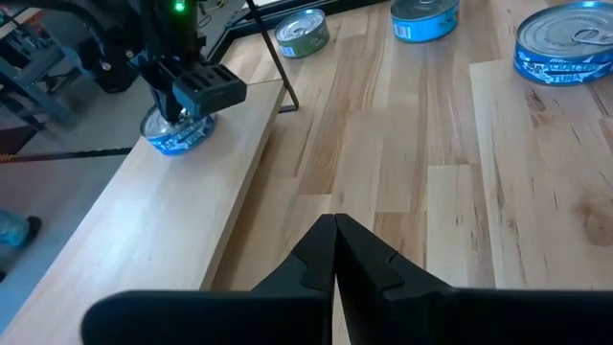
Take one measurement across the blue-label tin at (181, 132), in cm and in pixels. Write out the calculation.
Actual span ≈ 7.9 cm
Edge pixels: (141, 128), (208, 136)
Apparent span = √((208 − 141)² + (136 − 128)²) = 67 px
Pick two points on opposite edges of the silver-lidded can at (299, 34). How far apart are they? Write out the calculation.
Actual span ≈ 7.7 cm
Edge pixels: (279, 43), (326, 24)
Apparent span = √((326 − 279)² + (43 − 24)²) = 51 px
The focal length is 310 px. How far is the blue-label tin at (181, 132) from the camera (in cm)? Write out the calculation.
Distance from the camera = focal length × actual span ÷ apparent span = 310 × 7.9 ÷ 67 = 36.6 cm
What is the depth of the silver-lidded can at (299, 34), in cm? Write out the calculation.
Distance from the camera = focal length × actual span ÷ apparent span = 310 × 7.7 ÷ 51 = 46.8 cm
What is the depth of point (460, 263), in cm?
22.5
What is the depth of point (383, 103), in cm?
35.7
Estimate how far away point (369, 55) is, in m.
0.427
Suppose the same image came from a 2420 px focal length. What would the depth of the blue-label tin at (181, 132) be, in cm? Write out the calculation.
Distance from the camera = focal length × actual span ÷ apparent span = 2420 × 7.9 ÷ 67 = 285.3 cm
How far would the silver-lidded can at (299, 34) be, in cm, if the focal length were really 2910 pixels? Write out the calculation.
Distance from the camera = focal length × actual span ÷ apparent span = 2910 × 7.7 ÷ 51 = 439.4 cm
